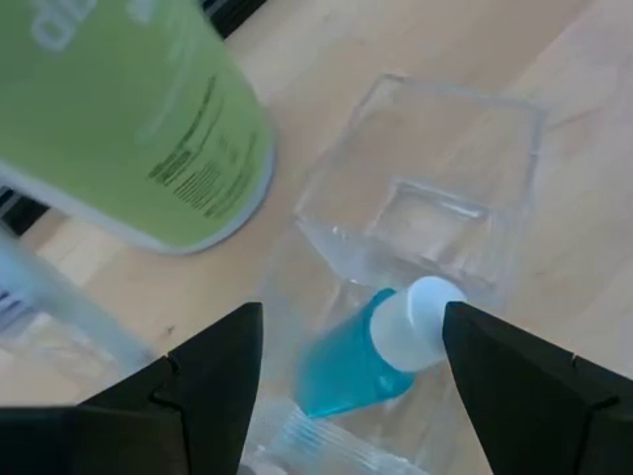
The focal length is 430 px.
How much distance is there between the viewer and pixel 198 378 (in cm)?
6.7

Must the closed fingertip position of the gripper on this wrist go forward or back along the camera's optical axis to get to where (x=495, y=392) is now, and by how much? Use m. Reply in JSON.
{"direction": "back", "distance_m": 0.027}

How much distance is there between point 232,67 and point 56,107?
0.293ft

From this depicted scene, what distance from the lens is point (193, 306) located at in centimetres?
22.4

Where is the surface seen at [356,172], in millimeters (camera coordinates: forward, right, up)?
(223, 21, 34)

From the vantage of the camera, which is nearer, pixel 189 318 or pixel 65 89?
pixel 65 89

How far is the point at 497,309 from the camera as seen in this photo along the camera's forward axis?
187 millimetres

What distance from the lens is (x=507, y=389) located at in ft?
0.257

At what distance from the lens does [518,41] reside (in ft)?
0.728

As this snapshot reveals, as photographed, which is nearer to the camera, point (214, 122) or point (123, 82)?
point (123, 82)

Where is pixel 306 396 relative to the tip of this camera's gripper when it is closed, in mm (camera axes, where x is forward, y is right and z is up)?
(47, -13, -38)

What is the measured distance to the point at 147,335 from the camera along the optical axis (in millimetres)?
226

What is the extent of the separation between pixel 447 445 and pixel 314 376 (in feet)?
0.231

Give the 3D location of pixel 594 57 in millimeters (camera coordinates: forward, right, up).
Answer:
(209, 136, 88)

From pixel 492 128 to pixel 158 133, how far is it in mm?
156

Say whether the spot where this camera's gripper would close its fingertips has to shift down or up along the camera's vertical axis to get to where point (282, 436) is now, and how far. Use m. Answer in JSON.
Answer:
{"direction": "down", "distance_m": 0.071}

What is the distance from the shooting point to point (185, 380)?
6.6 centimetres

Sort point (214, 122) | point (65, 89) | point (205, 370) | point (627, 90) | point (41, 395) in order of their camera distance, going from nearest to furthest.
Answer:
point (205, 370), point (65, 89), point (214, 122), point (627, 90), point (41, 395)

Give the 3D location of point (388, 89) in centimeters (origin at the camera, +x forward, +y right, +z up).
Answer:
(23.3, 3.9, 8.1)

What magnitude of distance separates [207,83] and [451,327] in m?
0.125

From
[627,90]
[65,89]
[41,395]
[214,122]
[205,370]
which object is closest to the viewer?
[205,370]

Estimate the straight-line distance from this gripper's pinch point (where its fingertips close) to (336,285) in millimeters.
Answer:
99

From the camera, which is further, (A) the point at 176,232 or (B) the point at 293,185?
(B) the point at 293,185

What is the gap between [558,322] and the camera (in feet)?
0.588

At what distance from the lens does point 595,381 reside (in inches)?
2.57

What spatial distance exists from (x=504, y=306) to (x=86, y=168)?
17.4cm

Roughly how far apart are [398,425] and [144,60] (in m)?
0.170
